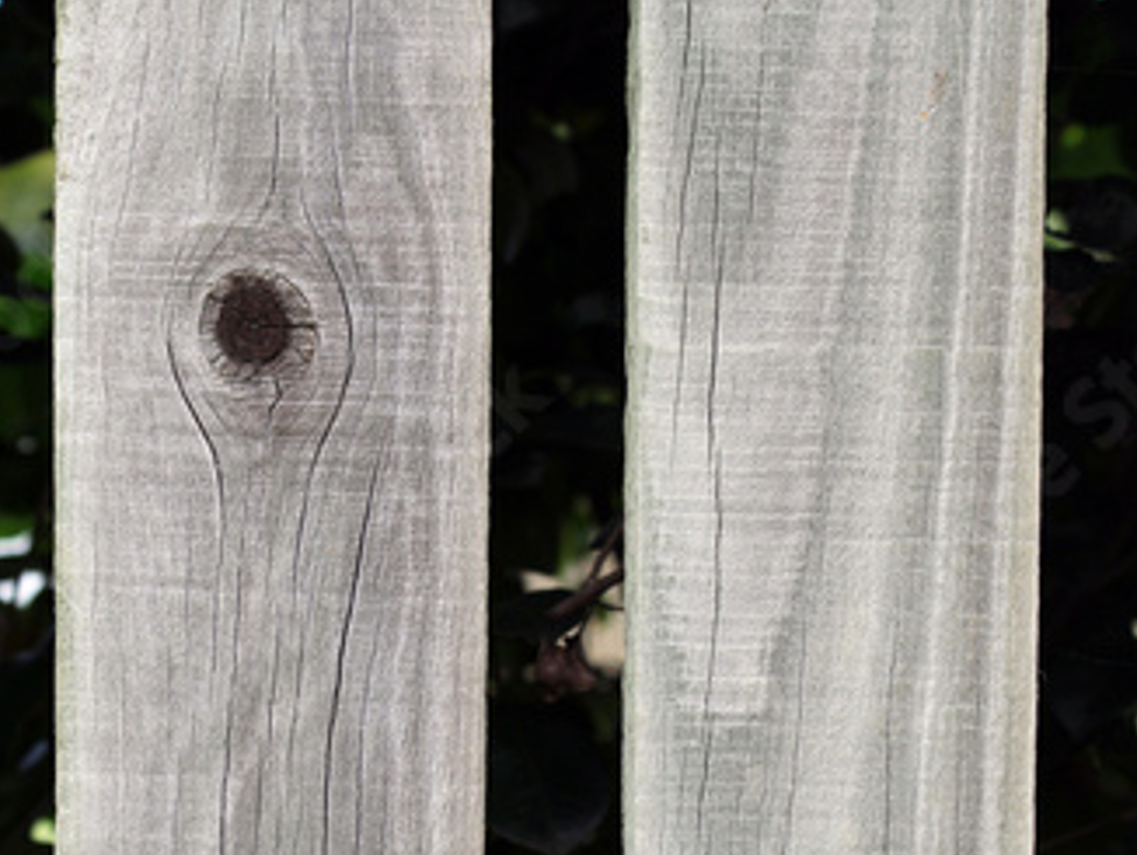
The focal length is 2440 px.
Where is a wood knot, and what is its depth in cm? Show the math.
Location: (256, 326)
Edges: (204, 301), (315, 350)
Apparent size = √((315 - 204)² + (350 - 301)²) = 121 px
True size ≈ 2.5 cm
Depth = focal length · true size / apparent size = 2440 · 2.5 / 121 = 50.4 cm
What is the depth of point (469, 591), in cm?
50.7
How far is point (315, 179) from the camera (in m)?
0.502
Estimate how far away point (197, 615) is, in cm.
50.7
